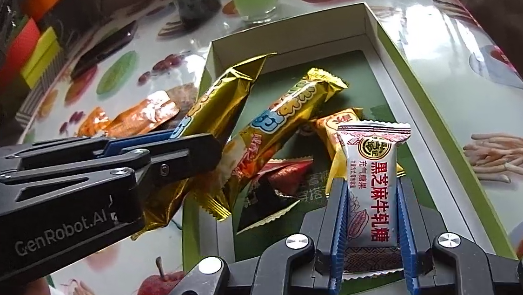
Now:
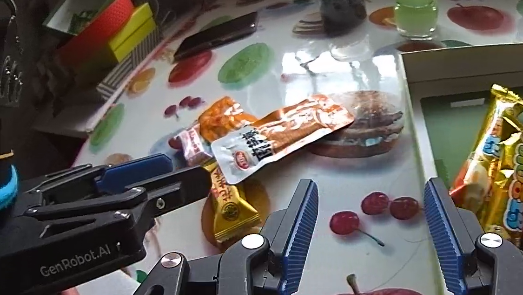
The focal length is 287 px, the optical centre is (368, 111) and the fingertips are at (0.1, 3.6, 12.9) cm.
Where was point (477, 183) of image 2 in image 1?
[229, 155]
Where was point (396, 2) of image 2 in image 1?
out of view
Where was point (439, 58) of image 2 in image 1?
[250, 37]
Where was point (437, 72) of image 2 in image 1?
[254, 53]
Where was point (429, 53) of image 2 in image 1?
[239, 35]
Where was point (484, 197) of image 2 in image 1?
[232, 171]
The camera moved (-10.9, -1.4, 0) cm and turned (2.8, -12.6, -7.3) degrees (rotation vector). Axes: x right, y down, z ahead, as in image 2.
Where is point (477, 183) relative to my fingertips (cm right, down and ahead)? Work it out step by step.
Same point in image 1: (229, 155)
Lens distortion: too large to triangulate
Depth ≈ 16.5 cm
Right of the camera ≈ 6.7 cm
Down from the camera ≈ 4.4 cm
From the fingertips = (right, down, depth) - fingertips = (6.7, 4.4, 16.5) - (0.1, 3.6, 12.9) = (6.6, 0.8, 3.6) cm
Would closing now pinch that exact spot? no
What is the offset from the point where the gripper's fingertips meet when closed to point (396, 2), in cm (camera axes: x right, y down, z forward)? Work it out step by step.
Same point in image 1: out of view, so can't triangulate
Depth ≈ 33.2 cm
Right of the camera ≈ 3.4 cm
Down from the camera ≈ -13.3 cm
From the fingertips = (right, down, depth) - fingertips = (3.4, -13.3, 33.2) - (0.1, 3.6, 12.9) = (3.3, -16.9, 20.3) cm
Would closing now pinch that exact spot? no
